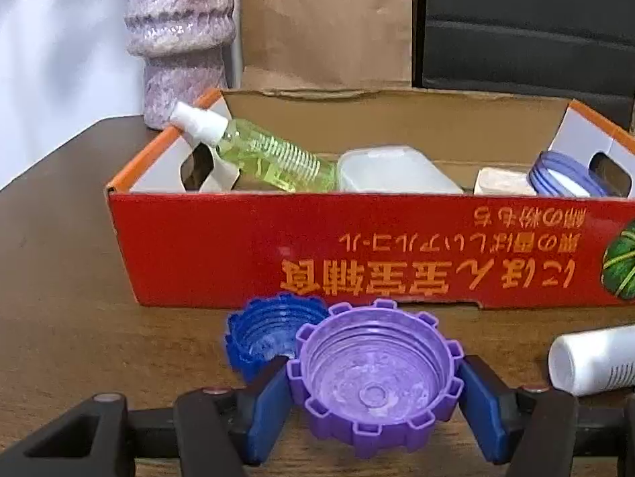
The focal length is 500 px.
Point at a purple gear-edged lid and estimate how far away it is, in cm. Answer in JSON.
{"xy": [374, 387], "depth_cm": 14.9}
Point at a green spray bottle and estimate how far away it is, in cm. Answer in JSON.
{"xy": [266, 154], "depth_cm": 33.3}
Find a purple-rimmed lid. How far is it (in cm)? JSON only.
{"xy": [566, 174], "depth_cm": 33.6}
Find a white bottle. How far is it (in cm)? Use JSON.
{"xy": [603, 356], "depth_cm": 20.1}
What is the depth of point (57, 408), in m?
0.191
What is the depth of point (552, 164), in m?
0.336
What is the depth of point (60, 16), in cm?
57.3
